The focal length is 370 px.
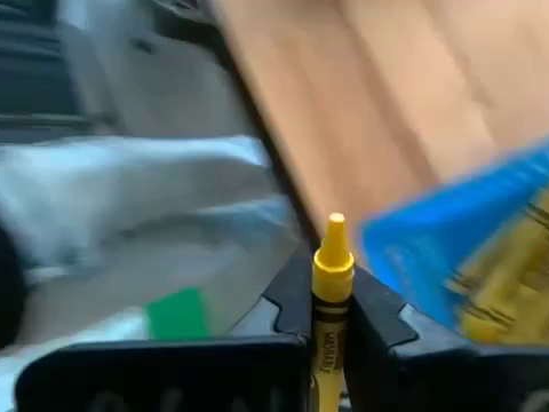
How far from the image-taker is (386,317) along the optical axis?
0.07 meters

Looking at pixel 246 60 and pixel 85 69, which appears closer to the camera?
pixel 246 60

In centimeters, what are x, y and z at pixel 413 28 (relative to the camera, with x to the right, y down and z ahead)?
(8.3, -10.6, 21.7)

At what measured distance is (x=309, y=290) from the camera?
81 mm

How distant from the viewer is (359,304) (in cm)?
7.4

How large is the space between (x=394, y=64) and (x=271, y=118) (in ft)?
0.35

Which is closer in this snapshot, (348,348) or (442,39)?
(348,348)

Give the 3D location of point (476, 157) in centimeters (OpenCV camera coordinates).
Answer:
(11.5, -2.8, 20.5)

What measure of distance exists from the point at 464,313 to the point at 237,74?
24.7 centimetres

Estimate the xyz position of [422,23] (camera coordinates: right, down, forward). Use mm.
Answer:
(87, -107, 213)

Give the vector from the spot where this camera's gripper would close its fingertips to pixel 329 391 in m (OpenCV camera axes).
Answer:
(-0.003, 0.025, -0.022)

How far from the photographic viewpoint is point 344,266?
0.249ft

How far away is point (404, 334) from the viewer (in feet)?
0.20

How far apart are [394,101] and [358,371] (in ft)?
0.64

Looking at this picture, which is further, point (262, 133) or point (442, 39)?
point (262, 133)

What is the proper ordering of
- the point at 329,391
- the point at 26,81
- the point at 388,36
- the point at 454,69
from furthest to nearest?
the point at 26,81, the point at 388,36, the point at 454,69, the point at 329,391

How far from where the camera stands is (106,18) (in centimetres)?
191.6

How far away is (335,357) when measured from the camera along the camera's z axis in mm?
83

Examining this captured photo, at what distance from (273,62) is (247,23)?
0.140 feet

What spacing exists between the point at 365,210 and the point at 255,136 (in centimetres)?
11.4

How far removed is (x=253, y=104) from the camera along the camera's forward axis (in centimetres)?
30.9

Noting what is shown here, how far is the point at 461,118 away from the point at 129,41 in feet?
6.35

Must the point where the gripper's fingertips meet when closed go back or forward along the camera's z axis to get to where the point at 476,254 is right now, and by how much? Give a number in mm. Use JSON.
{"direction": "forward", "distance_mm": 99}

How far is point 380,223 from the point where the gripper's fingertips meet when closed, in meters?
0.09

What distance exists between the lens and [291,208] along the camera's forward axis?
0.30 m

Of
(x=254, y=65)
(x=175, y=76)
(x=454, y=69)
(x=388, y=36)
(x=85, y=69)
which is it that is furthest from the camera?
(x=85, y=69)

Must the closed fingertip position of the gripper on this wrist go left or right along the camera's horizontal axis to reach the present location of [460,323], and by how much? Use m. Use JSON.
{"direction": "right", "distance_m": 0.091}
